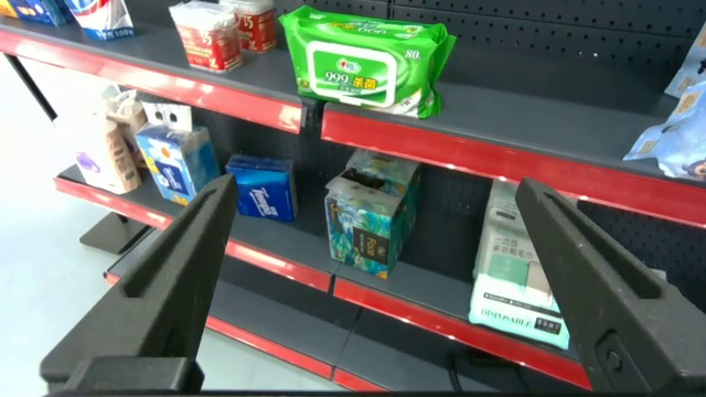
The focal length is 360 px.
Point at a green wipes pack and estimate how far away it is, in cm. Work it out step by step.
Pixel: (365, 55)
Opposite edges: (289, 52), (440, 72)
Apparent size = √((440 - 289)² + (72 - 52)²) = 152 px
Real size ≈ 19.0 cm
Depth = focal length × real size / apparent size = 360 × 19.0 / 152 = 45.0 cm
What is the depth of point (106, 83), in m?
0.86
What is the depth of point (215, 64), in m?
0.55
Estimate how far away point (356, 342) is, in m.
1.02
